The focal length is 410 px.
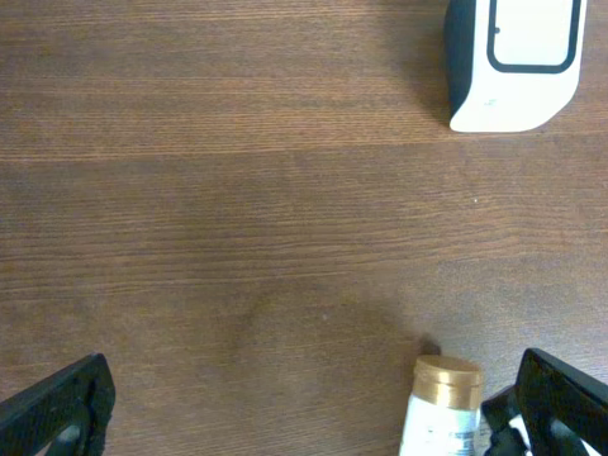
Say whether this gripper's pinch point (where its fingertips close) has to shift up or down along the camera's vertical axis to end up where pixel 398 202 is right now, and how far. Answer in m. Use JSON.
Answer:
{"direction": "up", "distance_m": 0.056}

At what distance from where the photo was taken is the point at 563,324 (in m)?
0.347

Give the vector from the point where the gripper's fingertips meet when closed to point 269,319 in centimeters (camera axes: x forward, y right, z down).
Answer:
(23.0, -3.0, 3.8)

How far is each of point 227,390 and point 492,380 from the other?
0.707 ft

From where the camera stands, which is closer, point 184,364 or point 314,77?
point 184,364

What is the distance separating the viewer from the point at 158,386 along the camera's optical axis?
0.310 meters

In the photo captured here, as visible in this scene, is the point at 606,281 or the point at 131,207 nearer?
the point at 131,207

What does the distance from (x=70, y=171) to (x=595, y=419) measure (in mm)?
357

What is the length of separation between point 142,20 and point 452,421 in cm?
40.0

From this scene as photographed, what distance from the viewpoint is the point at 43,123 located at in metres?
0.330

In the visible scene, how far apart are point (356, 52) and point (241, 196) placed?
16.6 cm

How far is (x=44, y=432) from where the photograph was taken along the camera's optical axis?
3.04 inches

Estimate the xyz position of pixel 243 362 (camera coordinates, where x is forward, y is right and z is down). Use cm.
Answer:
(31.8, -4.6, 10.4)

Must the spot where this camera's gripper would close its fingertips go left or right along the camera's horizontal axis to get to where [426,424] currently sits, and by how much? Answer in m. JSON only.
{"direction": "right", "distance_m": 0.083}

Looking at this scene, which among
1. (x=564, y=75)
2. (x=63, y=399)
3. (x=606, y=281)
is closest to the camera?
(x=63, y=399)

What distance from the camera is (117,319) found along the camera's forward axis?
1.032 ft

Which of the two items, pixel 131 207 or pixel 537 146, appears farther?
pixel 537 146

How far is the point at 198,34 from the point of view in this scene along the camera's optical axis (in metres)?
0.353

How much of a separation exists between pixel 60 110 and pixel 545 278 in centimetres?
42.9

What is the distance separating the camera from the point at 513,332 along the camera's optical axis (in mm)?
342

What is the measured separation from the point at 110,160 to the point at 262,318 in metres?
0.174

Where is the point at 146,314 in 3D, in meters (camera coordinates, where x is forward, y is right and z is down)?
(0.317, -0.120, 0.066)

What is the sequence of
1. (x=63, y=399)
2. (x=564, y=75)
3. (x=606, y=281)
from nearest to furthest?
1. (x=63, y=399)
2. (x=564, y=75)
3. (x=606, y=281)

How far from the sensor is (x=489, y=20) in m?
0.299

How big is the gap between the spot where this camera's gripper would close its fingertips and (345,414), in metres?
0.253

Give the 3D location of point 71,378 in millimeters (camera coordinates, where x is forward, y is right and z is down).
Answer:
(85, -47, 31)

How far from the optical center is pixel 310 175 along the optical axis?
0.345 meters
